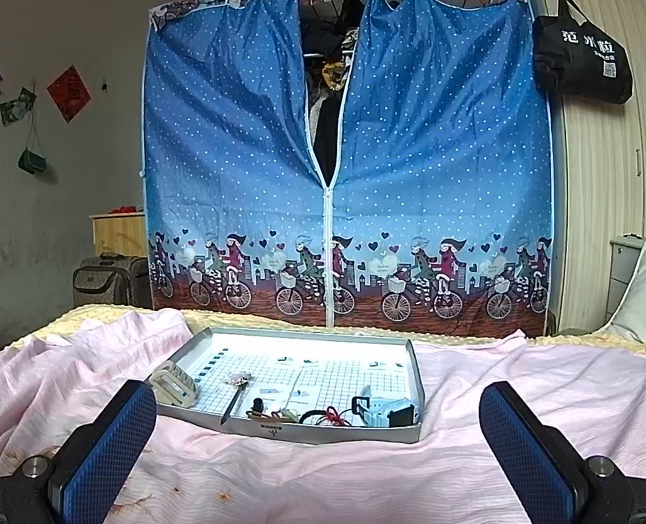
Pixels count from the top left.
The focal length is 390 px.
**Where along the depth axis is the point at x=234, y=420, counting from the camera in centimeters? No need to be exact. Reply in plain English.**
About 40 cm.

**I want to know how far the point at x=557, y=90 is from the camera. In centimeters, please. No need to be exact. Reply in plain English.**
103 cm, roughly.

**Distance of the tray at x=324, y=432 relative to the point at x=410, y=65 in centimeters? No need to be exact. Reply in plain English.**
approx 118 cm

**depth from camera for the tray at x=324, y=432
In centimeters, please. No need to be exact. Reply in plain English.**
Its depth is about 39 cm.

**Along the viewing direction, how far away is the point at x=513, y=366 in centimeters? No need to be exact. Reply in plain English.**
The depth is 51 cm.

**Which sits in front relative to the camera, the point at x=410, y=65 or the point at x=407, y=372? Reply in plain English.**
The point at x=407, y=372, I think.

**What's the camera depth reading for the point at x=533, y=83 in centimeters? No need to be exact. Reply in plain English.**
108 cm, roughly.

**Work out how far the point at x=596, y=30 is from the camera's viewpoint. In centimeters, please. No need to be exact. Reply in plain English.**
Somewhere near 90 cm.

